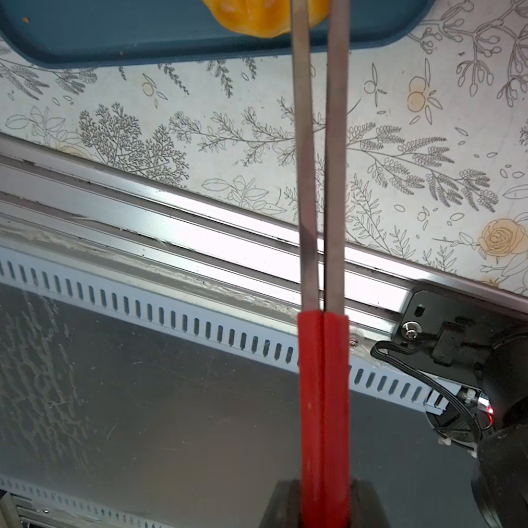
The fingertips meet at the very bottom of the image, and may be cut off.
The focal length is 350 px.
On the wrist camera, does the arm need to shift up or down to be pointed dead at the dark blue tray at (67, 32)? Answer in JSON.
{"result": "up"}
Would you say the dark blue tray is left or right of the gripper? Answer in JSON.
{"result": "left"}
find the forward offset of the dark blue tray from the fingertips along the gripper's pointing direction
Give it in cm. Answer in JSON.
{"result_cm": 20.7}
